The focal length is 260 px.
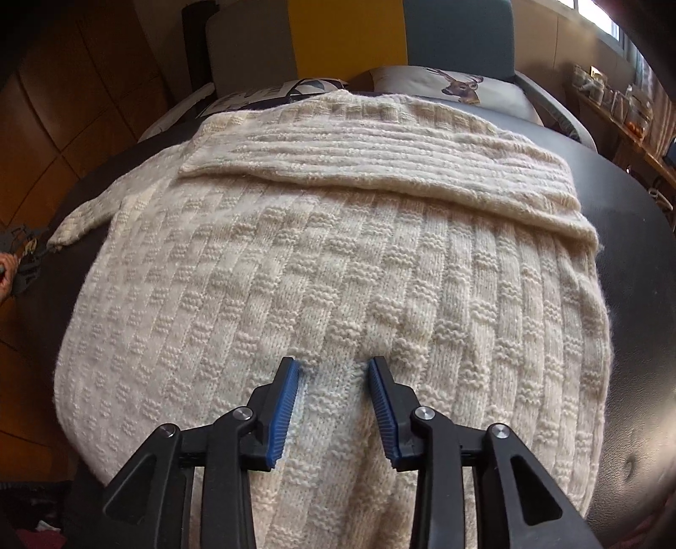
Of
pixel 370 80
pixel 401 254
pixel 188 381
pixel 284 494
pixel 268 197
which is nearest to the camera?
pixel 284 494

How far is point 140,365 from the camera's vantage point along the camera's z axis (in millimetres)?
127

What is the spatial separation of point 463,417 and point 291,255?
129 mm

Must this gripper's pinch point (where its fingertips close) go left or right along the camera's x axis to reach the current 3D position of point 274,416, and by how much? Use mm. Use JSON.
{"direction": "left", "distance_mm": 20}

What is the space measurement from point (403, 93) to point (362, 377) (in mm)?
689

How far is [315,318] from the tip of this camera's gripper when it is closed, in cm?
2.6

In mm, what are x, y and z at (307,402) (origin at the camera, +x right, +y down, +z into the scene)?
(-12, 50, 112)

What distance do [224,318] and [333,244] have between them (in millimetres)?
77

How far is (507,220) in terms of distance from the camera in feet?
0.50

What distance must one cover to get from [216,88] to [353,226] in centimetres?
108.7

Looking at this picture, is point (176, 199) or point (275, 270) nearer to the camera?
point (275, 270)

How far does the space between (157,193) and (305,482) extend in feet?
0.93

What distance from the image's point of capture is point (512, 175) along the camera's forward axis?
0.16 meters

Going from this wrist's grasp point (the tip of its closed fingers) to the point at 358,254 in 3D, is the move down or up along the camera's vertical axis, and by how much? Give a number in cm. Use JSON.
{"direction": "up", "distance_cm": 5.9}

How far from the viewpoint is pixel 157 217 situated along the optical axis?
0.623 feet

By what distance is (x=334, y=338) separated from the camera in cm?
12.7

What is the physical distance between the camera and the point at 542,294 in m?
0.12

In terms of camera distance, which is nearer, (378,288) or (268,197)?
(378,288)

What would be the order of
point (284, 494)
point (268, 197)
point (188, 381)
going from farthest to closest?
point (268, 197) > point (188, 381) > point (284, 494)

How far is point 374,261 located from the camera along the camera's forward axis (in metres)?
0.14

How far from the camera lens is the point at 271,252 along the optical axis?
0.16 meters

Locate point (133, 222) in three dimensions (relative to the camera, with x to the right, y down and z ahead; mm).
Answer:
(-200, -70, 195)

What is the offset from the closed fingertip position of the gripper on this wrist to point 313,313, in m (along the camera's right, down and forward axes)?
(-0.012, -0.026, 0.004)

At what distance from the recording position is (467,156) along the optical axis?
0.18m

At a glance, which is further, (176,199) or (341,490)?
(176,199)

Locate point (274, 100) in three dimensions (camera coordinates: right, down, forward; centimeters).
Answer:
(-10.2, -33.4, 35.1)

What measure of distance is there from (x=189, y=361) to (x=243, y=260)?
2.73 inches
